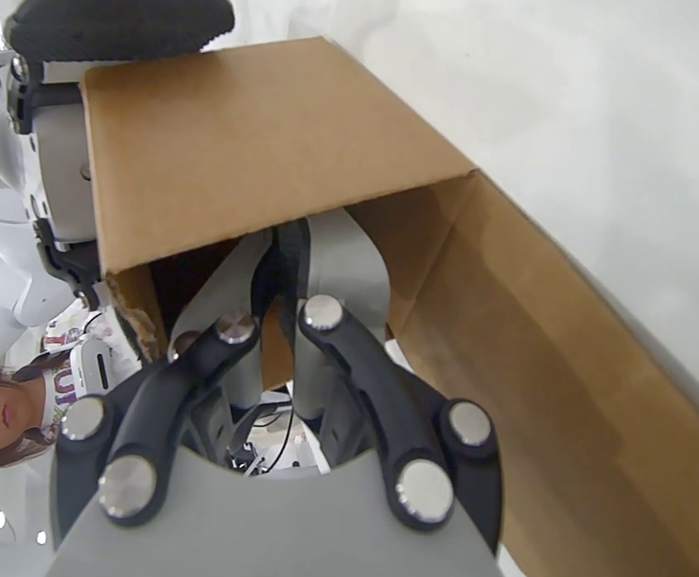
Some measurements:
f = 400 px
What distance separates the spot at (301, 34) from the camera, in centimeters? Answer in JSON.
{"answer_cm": 14.9}
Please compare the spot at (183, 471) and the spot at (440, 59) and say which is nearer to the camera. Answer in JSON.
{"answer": "spot at (183, 471)"}
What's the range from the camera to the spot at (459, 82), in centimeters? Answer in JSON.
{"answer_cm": 8.9}
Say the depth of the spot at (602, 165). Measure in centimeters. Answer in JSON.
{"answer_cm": 7.0}
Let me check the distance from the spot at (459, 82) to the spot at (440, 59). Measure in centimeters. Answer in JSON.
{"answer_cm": 0.9}
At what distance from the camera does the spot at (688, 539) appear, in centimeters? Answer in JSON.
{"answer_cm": 8.3}
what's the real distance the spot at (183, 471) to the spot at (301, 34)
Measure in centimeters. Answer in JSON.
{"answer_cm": 16.1}
